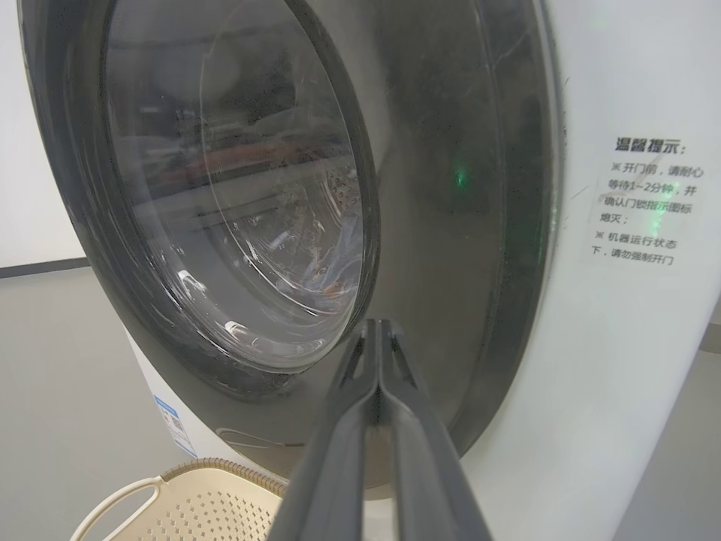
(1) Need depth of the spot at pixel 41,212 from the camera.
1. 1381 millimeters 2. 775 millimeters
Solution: 1.
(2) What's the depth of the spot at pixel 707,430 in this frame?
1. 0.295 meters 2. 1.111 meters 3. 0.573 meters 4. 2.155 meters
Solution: 3.
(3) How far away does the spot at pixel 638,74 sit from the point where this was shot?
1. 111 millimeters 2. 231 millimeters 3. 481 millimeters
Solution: 1.
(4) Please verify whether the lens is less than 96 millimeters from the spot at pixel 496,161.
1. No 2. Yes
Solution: 1.
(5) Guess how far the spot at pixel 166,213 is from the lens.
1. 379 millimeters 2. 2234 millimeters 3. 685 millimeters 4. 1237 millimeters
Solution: 1.
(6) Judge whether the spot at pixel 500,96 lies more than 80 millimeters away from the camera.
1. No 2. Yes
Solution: 2.
